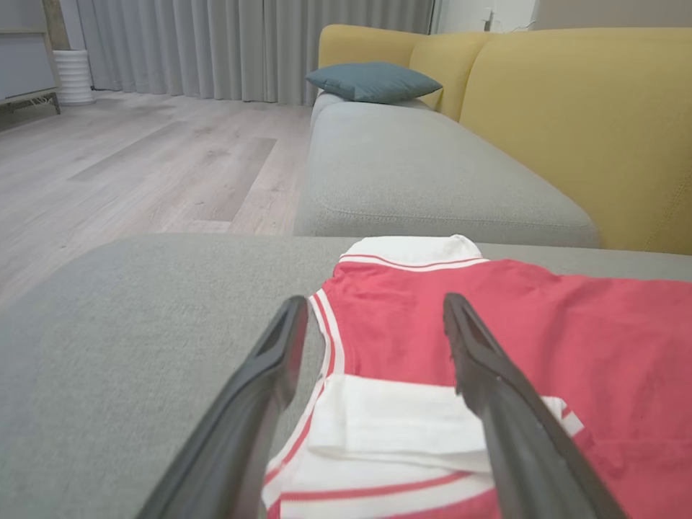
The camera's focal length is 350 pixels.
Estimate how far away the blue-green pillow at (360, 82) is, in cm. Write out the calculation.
Physical size ≈ 60.3 cm
Edge pixels: (310, 82), (437, 82)
Size in pixels = 437 - 310 = 127 px
Distance = focal length · physical size / size in pixels = 350 · 60.3 / 127 = 166.2 cm
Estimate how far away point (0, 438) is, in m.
0.183
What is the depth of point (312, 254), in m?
0.375
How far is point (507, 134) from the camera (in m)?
1.082
